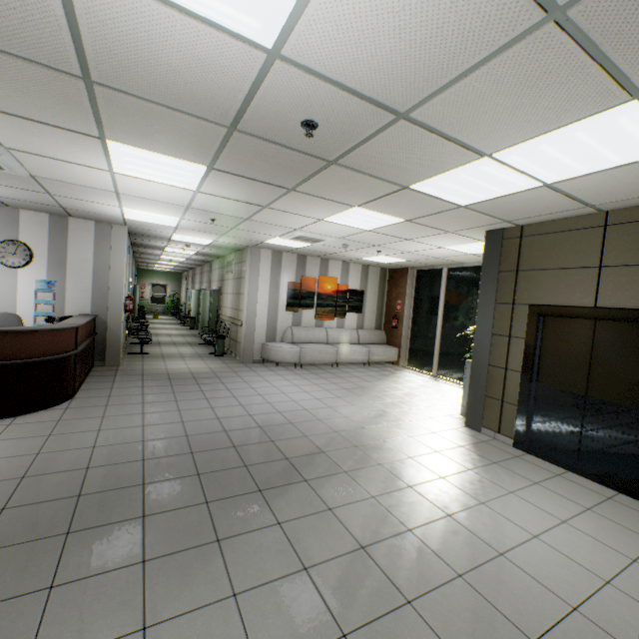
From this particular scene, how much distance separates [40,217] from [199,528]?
749 centimetres

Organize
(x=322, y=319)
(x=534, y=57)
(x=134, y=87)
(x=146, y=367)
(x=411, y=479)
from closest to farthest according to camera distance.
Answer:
(x=534, y=57), (x=134, y=87), (x=411, y=479), (x=146, y=367), (x=322, y=319)

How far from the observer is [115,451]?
143 inches

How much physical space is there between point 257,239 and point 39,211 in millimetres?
4430

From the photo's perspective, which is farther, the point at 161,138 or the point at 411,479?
the point at 411,479

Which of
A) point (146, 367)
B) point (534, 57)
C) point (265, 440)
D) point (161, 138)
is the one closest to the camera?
point (534, 57)

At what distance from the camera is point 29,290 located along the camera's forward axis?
265 inches

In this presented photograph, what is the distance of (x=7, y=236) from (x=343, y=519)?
8.29 m

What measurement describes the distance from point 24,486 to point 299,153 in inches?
157

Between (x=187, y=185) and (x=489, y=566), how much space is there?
5.09 m

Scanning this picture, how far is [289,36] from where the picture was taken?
1731 millimetres

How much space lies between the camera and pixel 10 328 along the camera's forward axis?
13.8 feet

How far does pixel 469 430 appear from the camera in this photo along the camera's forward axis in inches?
206

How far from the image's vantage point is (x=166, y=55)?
6.33 feet

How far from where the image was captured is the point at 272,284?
9.31m

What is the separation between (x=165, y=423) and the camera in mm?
4516

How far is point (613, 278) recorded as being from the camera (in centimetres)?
382

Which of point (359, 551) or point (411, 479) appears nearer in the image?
point (359, 551)

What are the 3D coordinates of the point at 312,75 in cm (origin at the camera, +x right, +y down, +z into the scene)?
(-5, -153, 201)

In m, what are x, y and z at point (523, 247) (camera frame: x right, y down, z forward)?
(3.03, -1.07, 4.74)

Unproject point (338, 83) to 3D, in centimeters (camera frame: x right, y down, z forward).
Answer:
(13, -153, 207)

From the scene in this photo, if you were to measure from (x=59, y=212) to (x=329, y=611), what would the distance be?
26.6 feet

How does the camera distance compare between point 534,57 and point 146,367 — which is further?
point 146,367
